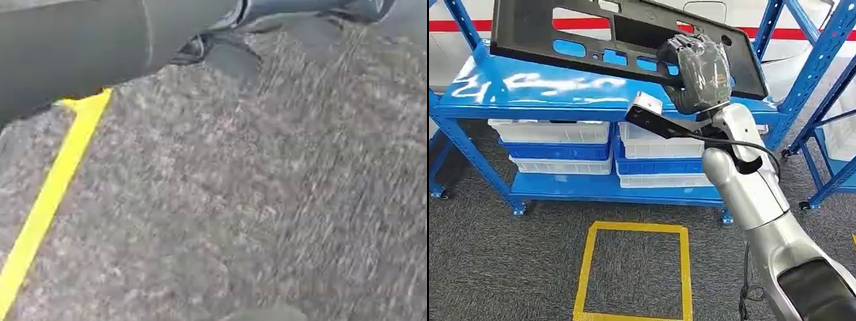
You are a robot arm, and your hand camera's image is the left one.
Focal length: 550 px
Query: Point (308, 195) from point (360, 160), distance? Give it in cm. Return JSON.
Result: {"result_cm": 5.1}
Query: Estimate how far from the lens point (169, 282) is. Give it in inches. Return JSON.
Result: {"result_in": 19.1}
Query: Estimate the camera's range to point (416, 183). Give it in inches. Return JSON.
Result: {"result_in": 15.6}
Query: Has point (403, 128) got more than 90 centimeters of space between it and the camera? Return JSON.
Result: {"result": false}
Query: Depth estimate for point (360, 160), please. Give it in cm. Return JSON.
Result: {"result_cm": 42.2}
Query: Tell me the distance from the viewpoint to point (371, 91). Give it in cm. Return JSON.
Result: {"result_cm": 42.9}
